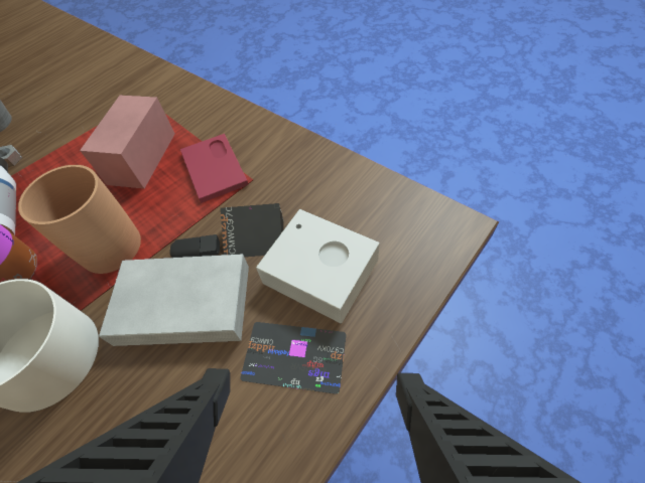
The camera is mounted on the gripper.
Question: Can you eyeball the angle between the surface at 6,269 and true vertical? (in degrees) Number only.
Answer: 0

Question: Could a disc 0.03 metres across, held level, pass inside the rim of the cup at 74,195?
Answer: Yes

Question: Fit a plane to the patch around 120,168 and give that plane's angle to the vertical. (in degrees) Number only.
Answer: 0

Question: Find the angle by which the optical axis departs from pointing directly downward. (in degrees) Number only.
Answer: 34

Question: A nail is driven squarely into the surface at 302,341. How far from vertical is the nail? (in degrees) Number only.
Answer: 0

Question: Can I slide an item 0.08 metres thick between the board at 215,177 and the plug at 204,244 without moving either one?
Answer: No

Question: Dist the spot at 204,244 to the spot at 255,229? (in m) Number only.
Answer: 0.05

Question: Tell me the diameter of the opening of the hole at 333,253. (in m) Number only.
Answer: 0.03

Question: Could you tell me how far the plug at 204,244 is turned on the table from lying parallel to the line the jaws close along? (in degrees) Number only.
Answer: 7

